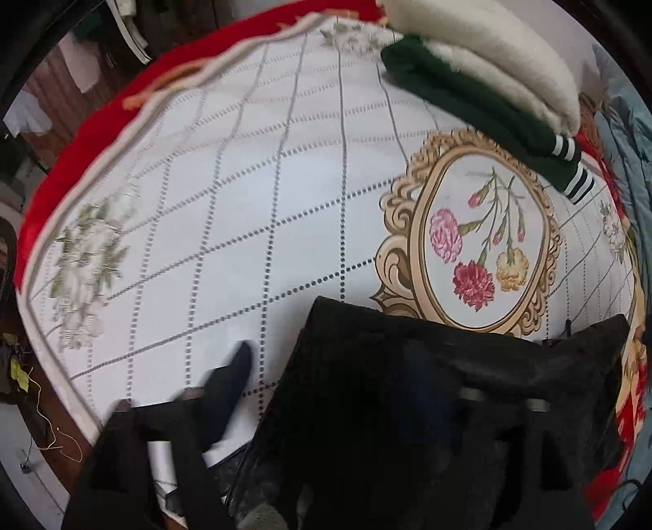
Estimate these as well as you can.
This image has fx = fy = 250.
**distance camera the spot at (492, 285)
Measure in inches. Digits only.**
8.3

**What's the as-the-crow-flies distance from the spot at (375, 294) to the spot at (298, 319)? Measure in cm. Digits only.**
6.5

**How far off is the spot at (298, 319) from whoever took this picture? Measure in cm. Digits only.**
19.2

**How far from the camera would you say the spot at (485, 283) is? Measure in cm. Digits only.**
21.2

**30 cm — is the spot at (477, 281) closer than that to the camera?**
yep

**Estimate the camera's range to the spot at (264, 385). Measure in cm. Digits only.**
17.7

